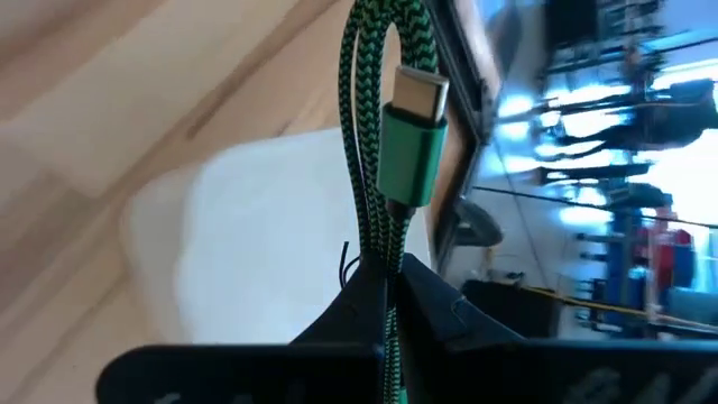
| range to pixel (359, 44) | 3.3 inches. |
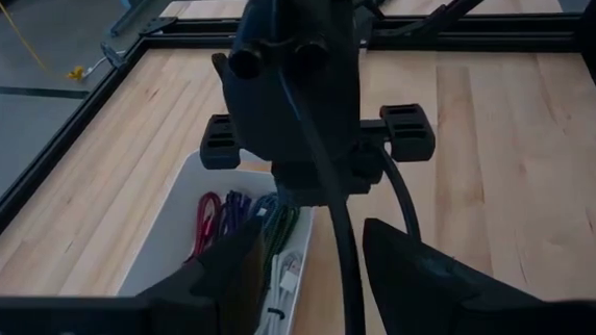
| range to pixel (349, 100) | 5.7 inches. |
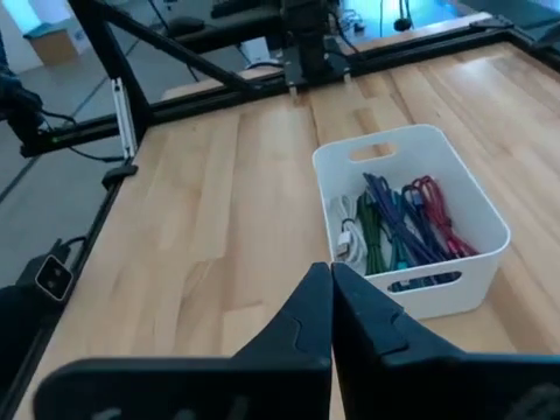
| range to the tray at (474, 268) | 10.8 inches. |
